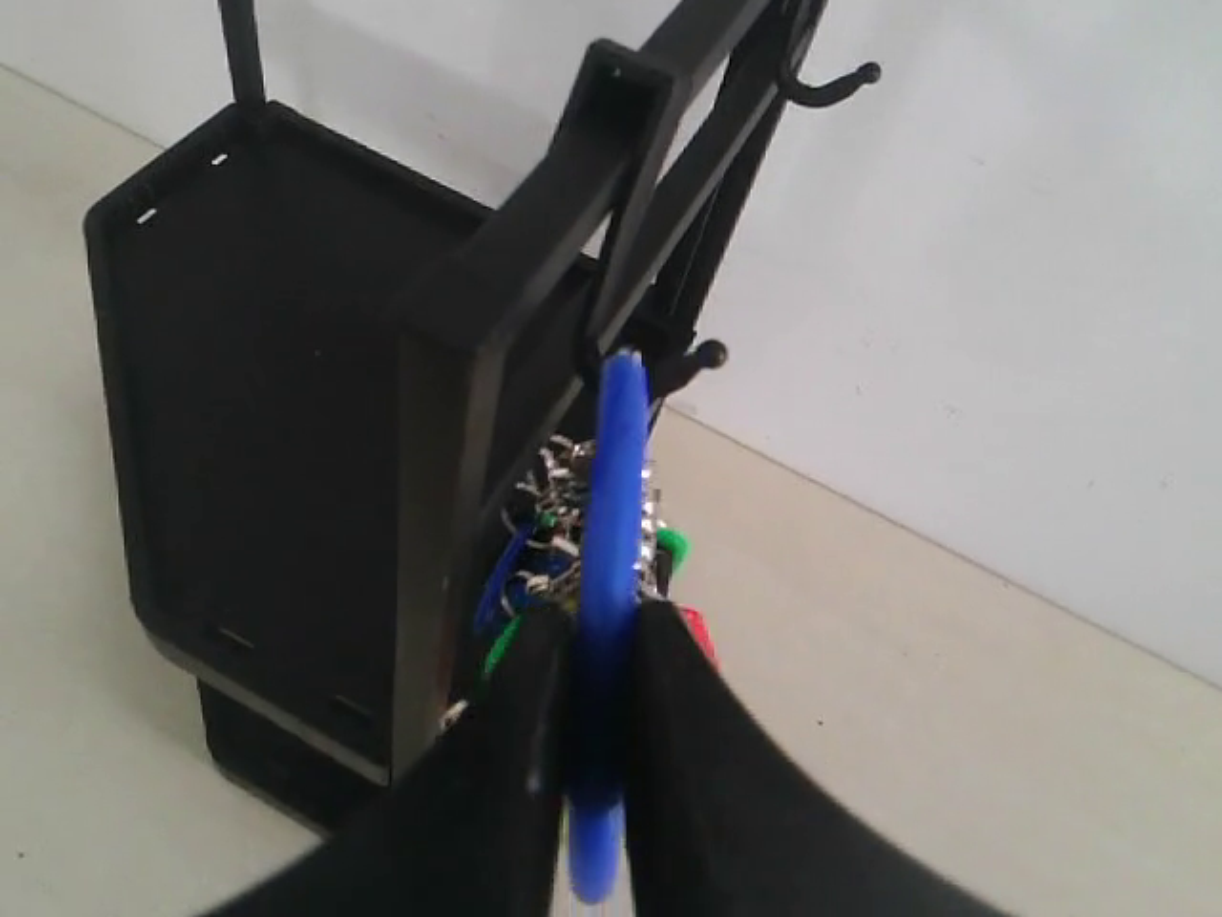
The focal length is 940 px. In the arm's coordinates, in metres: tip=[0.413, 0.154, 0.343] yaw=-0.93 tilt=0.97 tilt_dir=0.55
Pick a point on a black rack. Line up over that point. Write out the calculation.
Black rack: pixel (346, 348)
Where the gripper would land: (604, 668)
Gap right in the image ≈ -0.075 m
Gap up in the image ≈ 0.193 m
Image right, in the arm's axes = (cos(yaw), sin(yaw)) = (cos(-0.93), sin(-0.93)) = (0.598, -0.802)
Image up, in the arm's axes = (-sin(yaw), cos(yaw)) = (0.802, 0.598)
Move = gap right × image right + gap up × image up = -0.075 × (0.598, -0.802) + 0.193 × (0.802, 0.598) = (0.110, 0.176) m
Target = tip + move = (0.413, 0.154) + (0.110, 0.176) = (0.523, 0.330) m
Length of the move = √(0.110² + 0.176²) = 0.208 m
Lined up before moving (within 0.02 m)? 0.208 ≥ 0.02, so no
